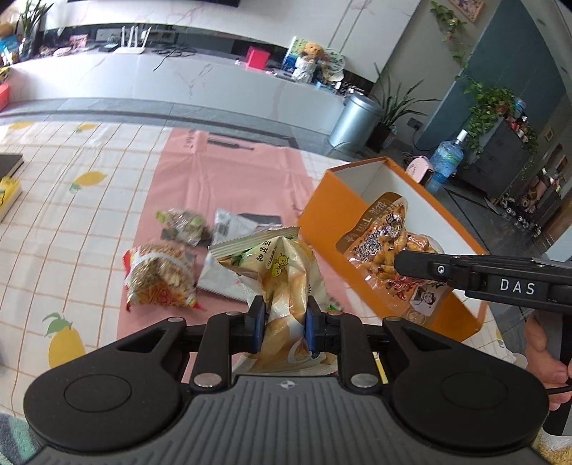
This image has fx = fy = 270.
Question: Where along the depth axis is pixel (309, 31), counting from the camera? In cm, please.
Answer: 140.3 cm.

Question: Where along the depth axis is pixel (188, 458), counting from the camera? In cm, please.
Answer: 3.4 cm.

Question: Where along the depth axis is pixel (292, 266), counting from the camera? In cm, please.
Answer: 14.1 cm.

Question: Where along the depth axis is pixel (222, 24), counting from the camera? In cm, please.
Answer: 127.1 cm.

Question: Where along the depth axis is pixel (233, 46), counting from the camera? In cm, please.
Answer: 144.9 cm.

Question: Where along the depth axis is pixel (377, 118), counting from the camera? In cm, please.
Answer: 153.6 cm.

